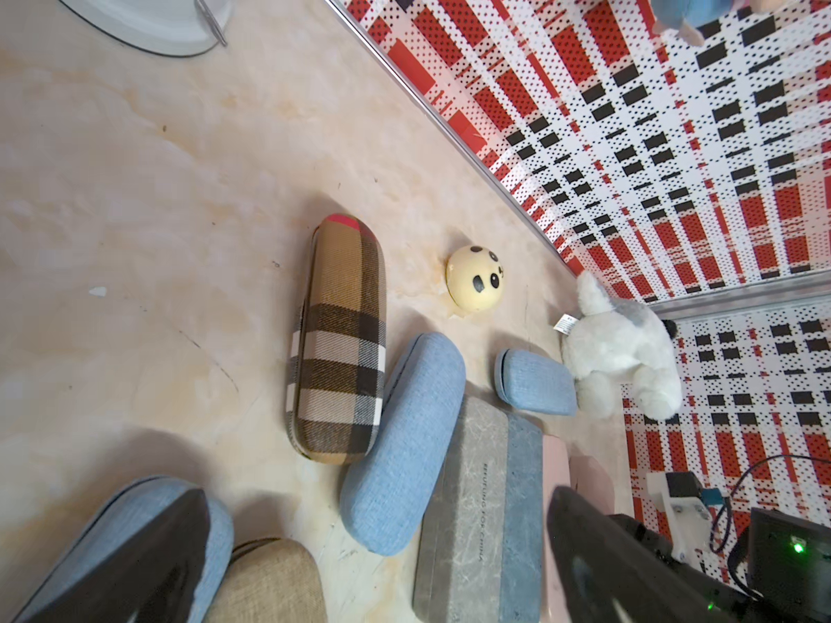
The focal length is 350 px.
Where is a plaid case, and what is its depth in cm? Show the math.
Location: (338, 340)
Opposite edges: (329, 463), (348, 216)
Apparent size = √((348 - 329)² + (463 - 216)²) = 248 px
True size ≈ 15.2 cm
Distance from the camera = focal length × true size / apparent size = 350 × 15.2 / 248 = 21.5 cm
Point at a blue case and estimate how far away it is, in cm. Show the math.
Location: (532, 381)
Opposite edges: (532, 410), (541, 356)
Apparent size = √((541 - 532)² + (410 - 356)²) = 55 px
True size ≈ 5.8 cm
Distance from the camera = focal length × true size / apparent size = 350 × 5.8 / 55 = 36.9 cm
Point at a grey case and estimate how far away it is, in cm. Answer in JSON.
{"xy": [483, 522], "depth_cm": 28.4}
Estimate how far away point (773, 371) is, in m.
0.59
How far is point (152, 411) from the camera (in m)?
0.18
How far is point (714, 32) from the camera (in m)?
0.35
